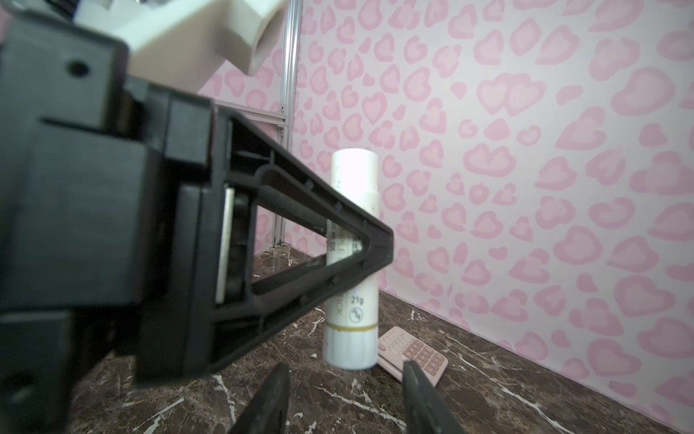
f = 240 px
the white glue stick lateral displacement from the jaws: 0.4 centimetres to the right
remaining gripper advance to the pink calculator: 25.0 centimetres
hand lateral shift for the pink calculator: 11.2 centimetres to the right
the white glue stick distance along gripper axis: 0.8 centimetres
